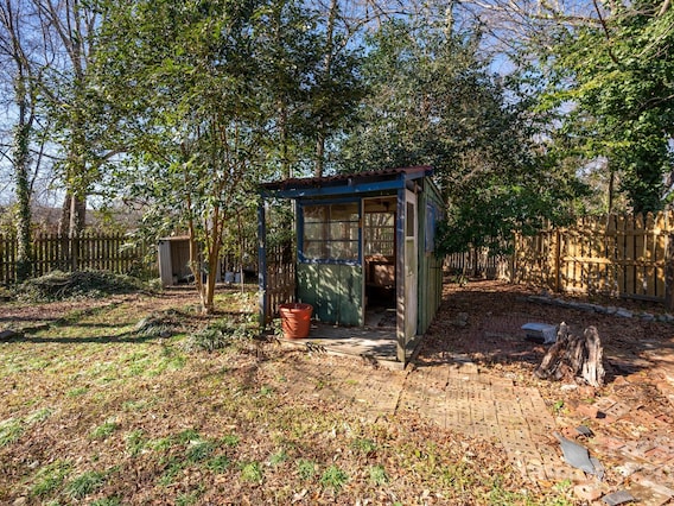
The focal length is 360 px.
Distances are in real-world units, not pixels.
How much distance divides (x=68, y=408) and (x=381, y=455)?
302cm

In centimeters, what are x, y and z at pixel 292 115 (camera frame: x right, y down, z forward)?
(-73, -229, 610)

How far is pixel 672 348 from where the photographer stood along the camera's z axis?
16.3 ft

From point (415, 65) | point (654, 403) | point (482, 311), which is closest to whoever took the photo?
point (654, 403)

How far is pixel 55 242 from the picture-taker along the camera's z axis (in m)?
10.4

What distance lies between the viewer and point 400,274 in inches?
172

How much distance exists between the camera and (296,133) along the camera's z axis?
20.6 feet

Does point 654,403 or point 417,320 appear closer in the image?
point 654,403

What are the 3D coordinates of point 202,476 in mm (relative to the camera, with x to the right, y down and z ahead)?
(-921, 1540, 2535)

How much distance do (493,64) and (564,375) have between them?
29.8ft

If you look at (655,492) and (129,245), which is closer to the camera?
(655,492)

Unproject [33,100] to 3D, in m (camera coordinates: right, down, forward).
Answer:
(-4.40, -2.22, 5.47)

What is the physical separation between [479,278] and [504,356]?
7.41m

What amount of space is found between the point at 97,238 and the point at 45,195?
208 inches

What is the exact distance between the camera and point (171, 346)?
5.28m

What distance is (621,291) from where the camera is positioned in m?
7.68

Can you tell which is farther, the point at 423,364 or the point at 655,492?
the point at 423,364

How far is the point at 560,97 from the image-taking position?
8728 millimetres

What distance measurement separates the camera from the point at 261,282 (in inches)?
217

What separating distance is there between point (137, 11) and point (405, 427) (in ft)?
19.9

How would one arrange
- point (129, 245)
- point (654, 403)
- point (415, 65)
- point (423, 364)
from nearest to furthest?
point (654, 403), point (423, 364), point (129, 245), point (415, 65)

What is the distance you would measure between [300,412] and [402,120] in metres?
8.20

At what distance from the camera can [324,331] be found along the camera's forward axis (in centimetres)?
560
